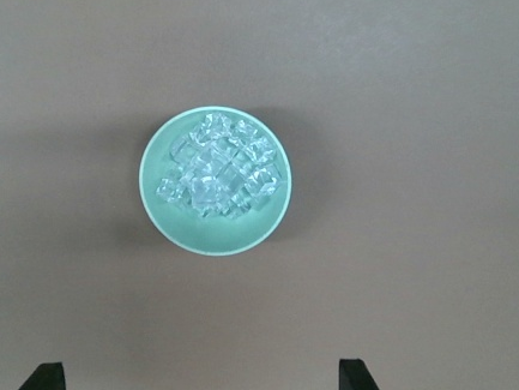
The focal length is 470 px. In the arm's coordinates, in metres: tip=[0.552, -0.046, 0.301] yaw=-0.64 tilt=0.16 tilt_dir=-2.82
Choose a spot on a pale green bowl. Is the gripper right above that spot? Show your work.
Pale green bowl: at (212, 237)
Where the gripper would land: (245, 192)
Error right in the picture ≈ -0.030 m
Error up in the picture ≈ -0.041 m
Picture right, in the arm's axes = (cos(yaw), sin(yaw)) = (cos(-0.64), sin(-0.64)) = (0.802, -0.597)
Picture up, in the arm's axes = (-sin(yaw), cos(yaw)) = (0.597, 0.802)
Move = error right · picture right + error up · picture up = -0.030 · (0.802, -0.597) + (-0.041) · (0.597, 0.802) = (-0.049, -0.015) m
Target = tip + move = (0.552, -0.046) + (-0.049, -0.015) = (0.503, -0.061) m
Length of the move = √((-0.049)² + (-0.015)²) = 0.051 m
Lined up (within 0.02 m)? 0.051 ≥ 0.02, so no
